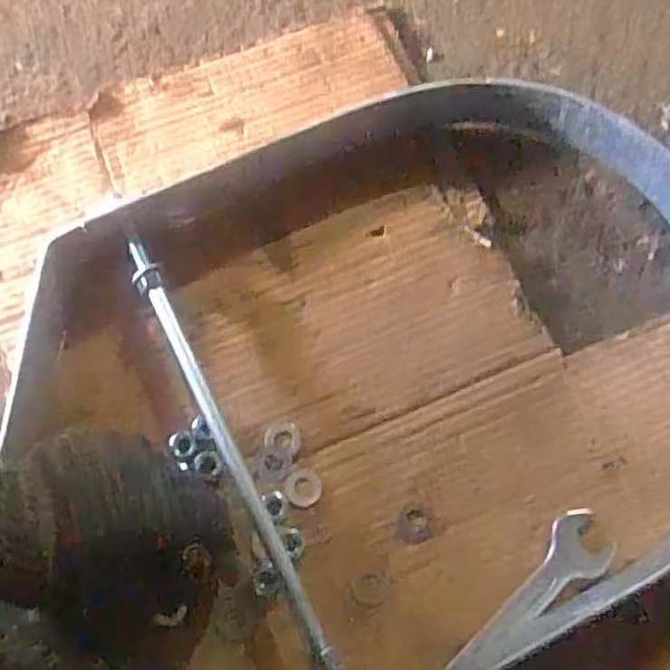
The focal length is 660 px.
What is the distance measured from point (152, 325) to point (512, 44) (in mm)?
398

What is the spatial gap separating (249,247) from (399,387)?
15.5 cm

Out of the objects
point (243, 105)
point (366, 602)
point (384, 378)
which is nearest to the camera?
point (366, 602)

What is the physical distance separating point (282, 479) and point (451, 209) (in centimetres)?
24.3

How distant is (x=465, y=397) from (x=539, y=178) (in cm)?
19.6

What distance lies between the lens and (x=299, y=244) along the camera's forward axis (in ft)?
1.66

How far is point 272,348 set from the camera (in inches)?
19.06

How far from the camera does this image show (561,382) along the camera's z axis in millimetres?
478

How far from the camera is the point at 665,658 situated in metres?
0.42

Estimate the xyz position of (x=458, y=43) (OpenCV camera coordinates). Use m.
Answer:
(0.110, -0.259, 0.589)

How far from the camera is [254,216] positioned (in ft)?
1.66

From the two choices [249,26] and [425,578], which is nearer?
[425,578]

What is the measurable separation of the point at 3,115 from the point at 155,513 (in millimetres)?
364

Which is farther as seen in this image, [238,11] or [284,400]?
[238,11]

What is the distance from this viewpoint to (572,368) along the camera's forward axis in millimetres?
481

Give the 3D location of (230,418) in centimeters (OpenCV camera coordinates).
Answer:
(-7.4, 5.9, 46.8)

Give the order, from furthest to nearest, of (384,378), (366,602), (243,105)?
(243,105), (384,378), (366,602)

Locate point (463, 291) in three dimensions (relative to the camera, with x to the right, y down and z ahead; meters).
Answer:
(0.096, -0.032, 0.498)

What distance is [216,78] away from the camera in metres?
0.56

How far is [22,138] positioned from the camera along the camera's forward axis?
1.766 ft

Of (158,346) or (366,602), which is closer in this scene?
(366,602)

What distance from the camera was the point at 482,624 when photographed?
0.42 m

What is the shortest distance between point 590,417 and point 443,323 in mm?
124
